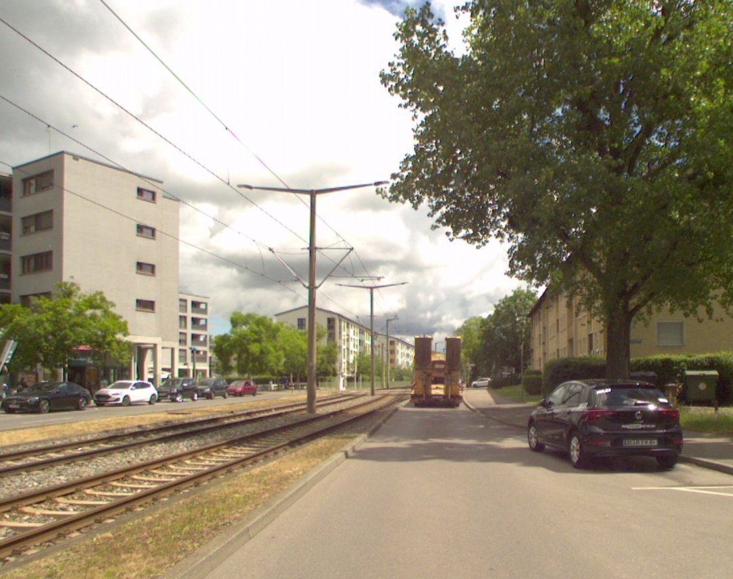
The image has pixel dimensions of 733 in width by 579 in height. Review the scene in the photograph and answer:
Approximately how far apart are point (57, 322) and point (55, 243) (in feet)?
36.1

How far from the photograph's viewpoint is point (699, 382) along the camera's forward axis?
83.2 feet

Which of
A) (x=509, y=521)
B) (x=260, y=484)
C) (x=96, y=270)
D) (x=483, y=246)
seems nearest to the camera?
(x=509, y=521)

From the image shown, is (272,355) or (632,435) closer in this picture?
(632,435)

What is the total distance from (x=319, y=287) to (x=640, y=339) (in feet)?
54.8

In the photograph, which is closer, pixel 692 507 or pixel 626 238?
pixel 692 507

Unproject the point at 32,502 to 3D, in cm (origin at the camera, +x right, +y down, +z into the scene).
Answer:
(-435, 280, 877)

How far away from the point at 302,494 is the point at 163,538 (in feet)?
8.52

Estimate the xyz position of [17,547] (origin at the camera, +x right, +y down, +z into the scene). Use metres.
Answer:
(-3.28, 2.44, 6.28)

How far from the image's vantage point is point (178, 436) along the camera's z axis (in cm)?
1784

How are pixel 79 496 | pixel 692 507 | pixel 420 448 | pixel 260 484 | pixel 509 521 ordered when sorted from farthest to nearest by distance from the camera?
pixel 420 448
pixel 79 496
pixel 260 484
pixel 692 507
pixel 509 521

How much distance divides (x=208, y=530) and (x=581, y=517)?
12.4ft

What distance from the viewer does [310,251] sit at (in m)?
29.2

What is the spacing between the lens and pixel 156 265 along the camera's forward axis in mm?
52312

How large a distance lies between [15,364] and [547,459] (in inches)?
1204

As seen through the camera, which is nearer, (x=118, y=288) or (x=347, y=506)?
(x=347, y=506)

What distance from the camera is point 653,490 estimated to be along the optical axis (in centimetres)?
786

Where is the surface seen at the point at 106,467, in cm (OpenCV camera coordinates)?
(-474, 328, 1225)

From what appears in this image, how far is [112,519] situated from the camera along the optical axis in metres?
7.57

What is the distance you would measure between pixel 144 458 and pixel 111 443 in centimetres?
394

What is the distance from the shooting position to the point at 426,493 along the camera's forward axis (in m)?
8.18

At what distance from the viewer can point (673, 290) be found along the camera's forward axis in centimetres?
2123

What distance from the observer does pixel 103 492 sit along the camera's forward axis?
985 cm
